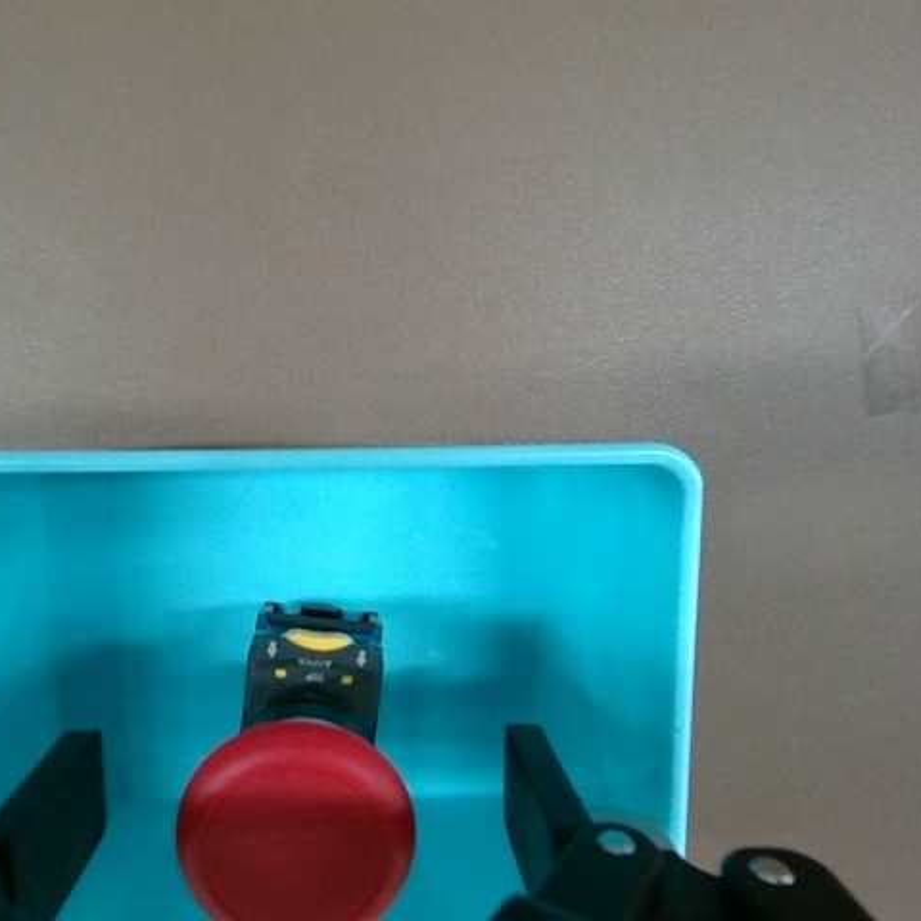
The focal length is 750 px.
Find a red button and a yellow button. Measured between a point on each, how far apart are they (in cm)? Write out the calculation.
Red button: pixel (298, 820), depth ≈ 11.3 cm
Yellow button: pixel (315, 641), depth ≈ 15.0 cm
Offset in the image plane ≈ 1.9 cm
Depth offset = 15.0 - 11.3 = 3.7 cm
Straight-line distance = √(offset in the image plane² + depth offset²) = √(1.9² + 3.7²) = 4.2 cm
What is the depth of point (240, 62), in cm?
17.4
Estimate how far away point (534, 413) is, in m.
0.184
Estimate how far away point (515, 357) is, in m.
0.183
